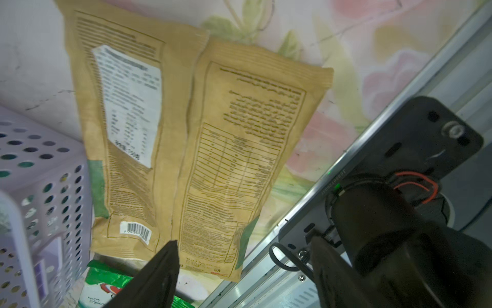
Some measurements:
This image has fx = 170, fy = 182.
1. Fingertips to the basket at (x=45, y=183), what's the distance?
About 190mm.
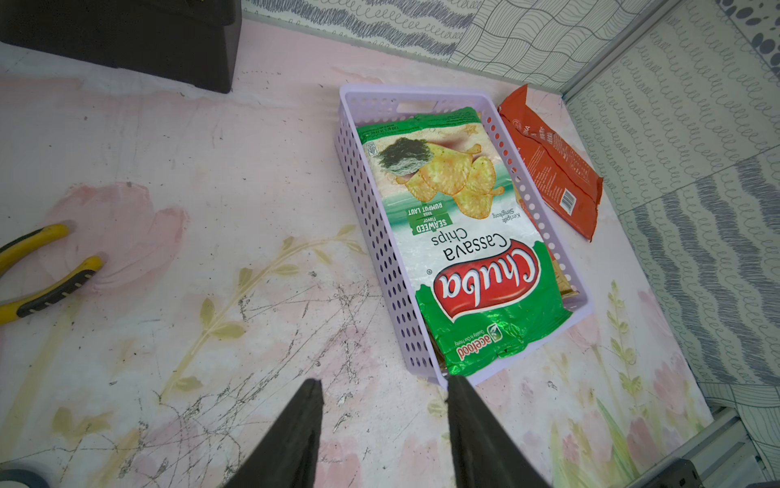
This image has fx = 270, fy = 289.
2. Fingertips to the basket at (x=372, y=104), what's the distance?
About 351mm.
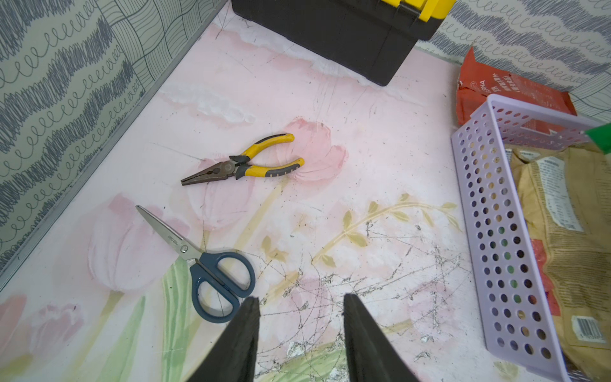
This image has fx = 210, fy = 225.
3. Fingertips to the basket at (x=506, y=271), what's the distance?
About 292mm.
